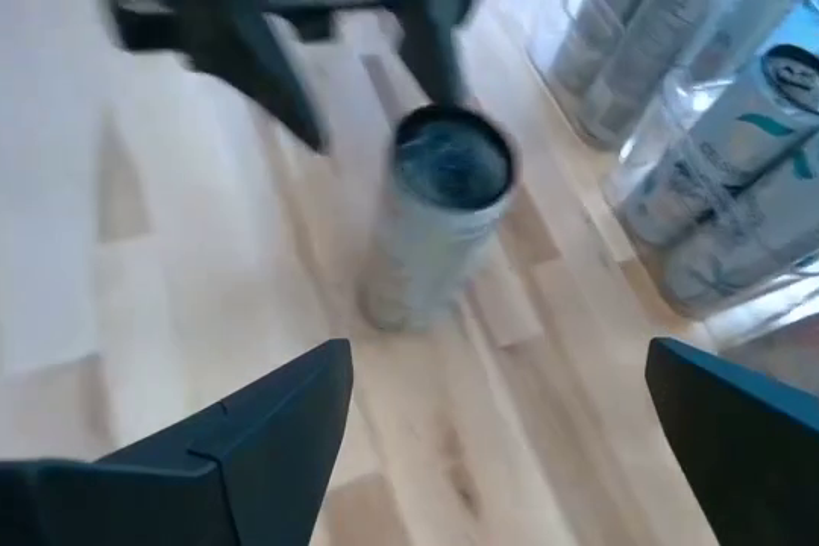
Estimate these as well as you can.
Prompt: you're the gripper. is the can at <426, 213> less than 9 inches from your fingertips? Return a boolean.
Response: true

